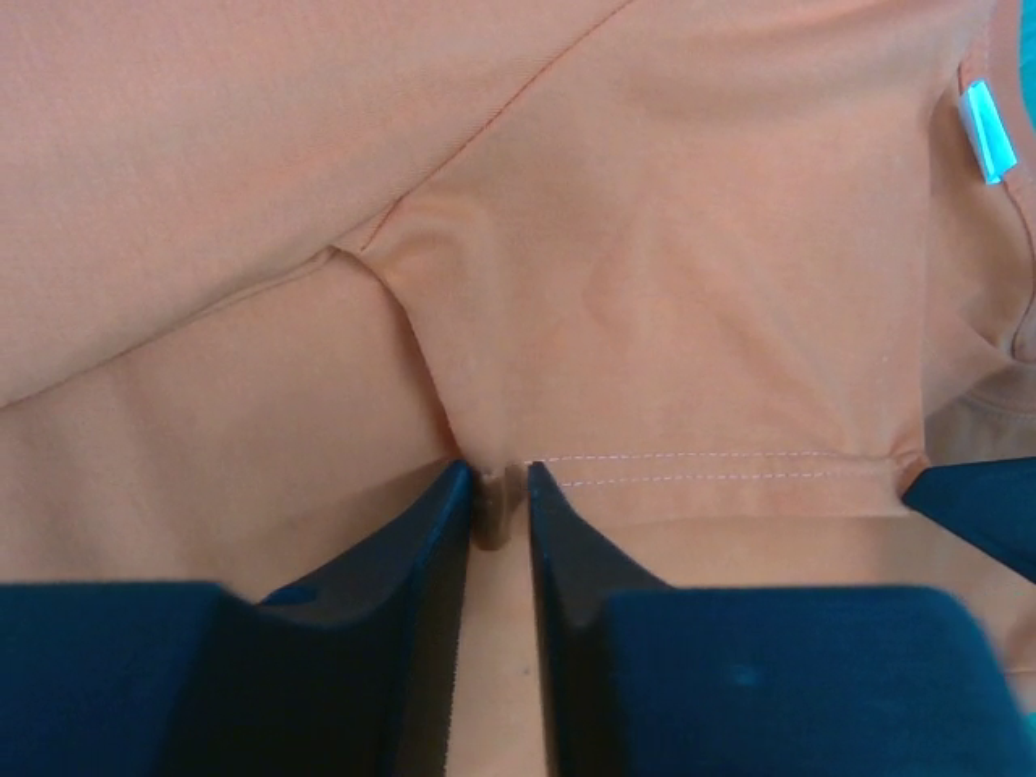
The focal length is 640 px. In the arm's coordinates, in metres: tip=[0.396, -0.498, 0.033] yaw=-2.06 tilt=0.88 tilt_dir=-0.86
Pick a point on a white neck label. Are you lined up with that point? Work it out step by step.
White neck label: pixel (985, 130)
Where the gripper would land if lowered vertically: (495, 476)
Gap right in the picture ≈ 0.148 m
Gap up in the picture ≈ 0.094 m
Picture right, in the arm's axes = (cos(yaw), sin(yaw)) = (cos(-2.06), sin(-2.06)) = (-0.470, -0.883)
Picture up, in the arm's axes = (-sin(yaw), cos(yaw)) = (0.883, -0.470)
Move = gap right × picture right + gap up × picture up = 0.148 × (-0.470, -0.883) + 0.094 × (0.883, -0.470) = (0.013, -0.175) m
Goal = tip + move = (0.396, -0.498) + (0.013, -0.175) = (0.409, -0.673) m
Length of the move = √(0.013² + (-0.175)²) = 0.175 m
Lined up (within 0.02 m)? 0.175 ≥ 0.02, so no
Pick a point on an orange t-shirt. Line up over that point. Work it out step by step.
Orange t-shirt: pixel (680, 243)
Where the gripper would land if lowered vertically: (495, 476)
Gap right in the picture ≈ 0.050 m
Gap up in the picture ≈ 0.056 m
Picture right, in the arm's axes = (cos(yaw), sin(yaw)) = (cos(-2.06), sin(-2.06)) = (-0.470, -0.883)
Picture up, in the arm's axes = (-sin(yaw), cos(yaw)) = (0.883, -0.470)
Move = gap right × picture right + gap up × picture up = 0.050 × (-0.470, -0.883) + 0.056 × (0.883, -0.470) = (0.026, -0.070) m
Goal = tip + move = (0.396, -0.498) + (0.026, -0.070) = (0.422, -0.568) m
Length of the move = √(0.026² + (-0.070)²) = 0.075 m
Lined up before the move (within 0.02 m)? 0.075 ≥ 0.02, so no
